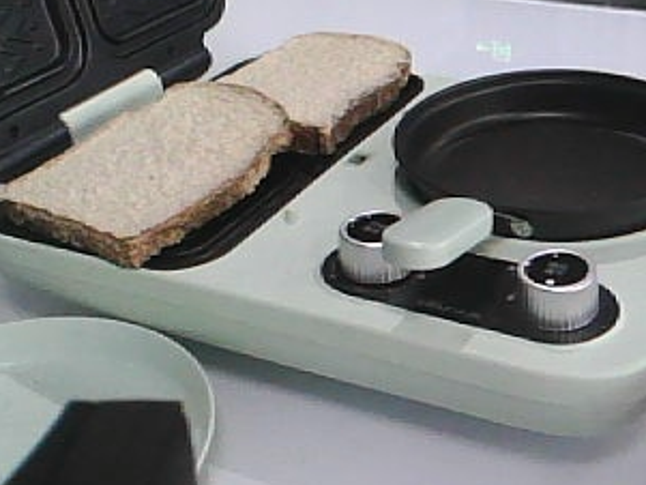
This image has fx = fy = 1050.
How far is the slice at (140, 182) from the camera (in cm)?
54.1
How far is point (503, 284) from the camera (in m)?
0.45
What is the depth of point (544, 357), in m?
0.41
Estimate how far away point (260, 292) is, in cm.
45.4
